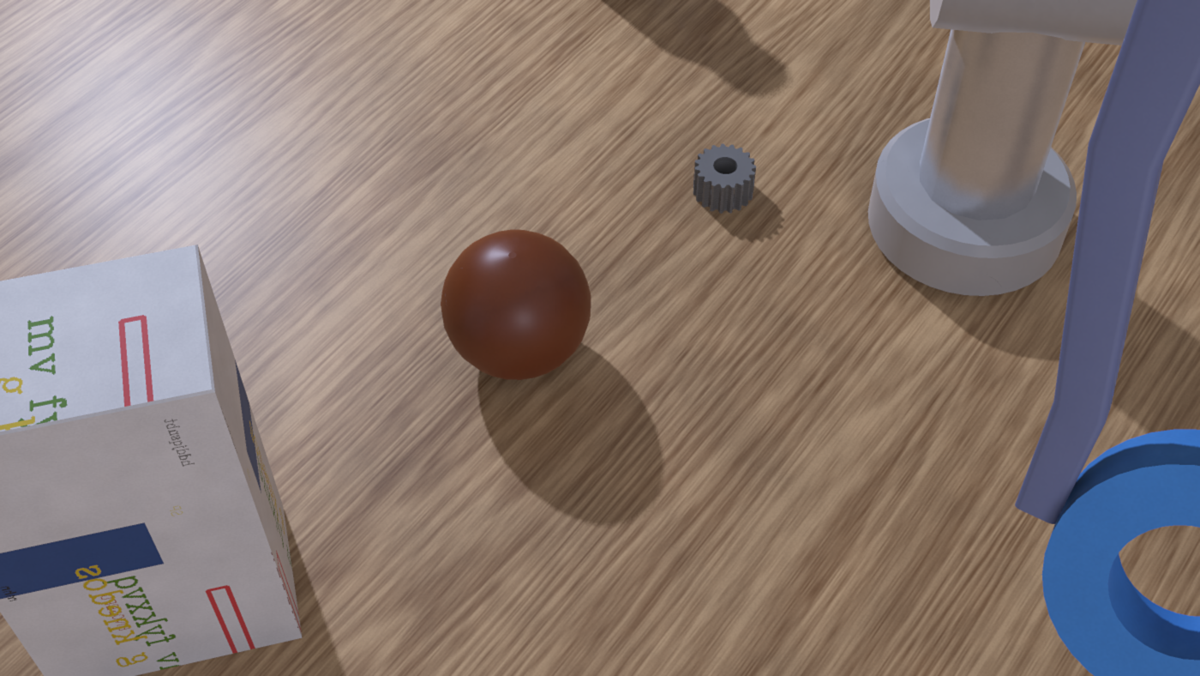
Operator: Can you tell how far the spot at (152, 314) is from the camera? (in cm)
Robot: 48.2 centimetres
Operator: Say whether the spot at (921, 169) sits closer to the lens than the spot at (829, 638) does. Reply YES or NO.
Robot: NO
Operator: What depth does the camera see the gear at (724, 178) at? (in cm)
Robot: 72.8 centimetres
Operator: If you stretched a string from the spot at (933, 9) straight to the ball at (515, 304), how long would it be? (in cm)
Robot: 21.3 centimetres
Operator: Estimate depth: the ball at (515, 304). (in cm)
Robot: 62.7 centimetres
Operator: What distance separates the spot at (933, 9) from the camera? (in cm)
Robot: 61.8 centimetres
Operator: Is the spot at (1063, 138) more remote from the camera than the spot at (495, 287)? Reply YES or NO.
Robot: YES
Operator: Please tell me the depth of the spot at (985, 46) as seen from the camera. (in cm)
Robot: 61.7 centimetres
